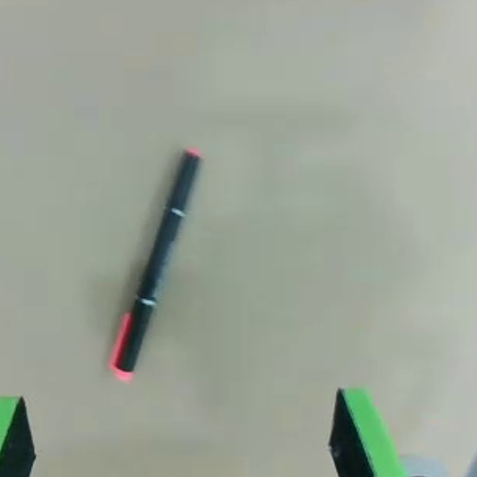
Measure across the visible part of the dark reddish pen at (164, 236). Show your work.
True size ≈ 13.3 cm
Endpoints: (117, 375), (194, 149)
Size in the image = √((194 − 117)² + (375 − 149)²) = 239 px
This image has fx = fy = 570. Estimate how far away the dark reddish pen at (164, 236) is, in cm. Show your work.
Distance from the camera = focal length × true size / size in the image = 570 × 13.3 / 239 = 31.7 cm
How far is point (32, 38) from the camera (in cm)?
29.3
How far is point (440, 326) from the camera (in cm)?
34.3
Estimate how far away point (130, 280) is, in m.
0.32
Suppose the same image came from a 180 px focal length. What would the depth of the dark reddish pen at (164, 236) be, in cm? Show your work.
Distance from the camera = focal length × true size / size in the image = 180 × 13.3 / 239 = 10.0 cm
